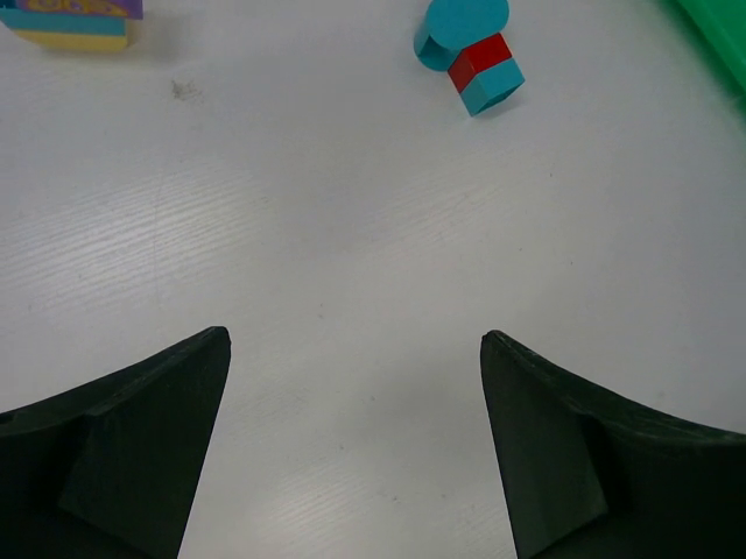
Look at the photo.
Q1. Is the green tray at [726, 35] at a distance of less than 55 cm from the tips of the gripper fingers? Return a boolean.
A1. True

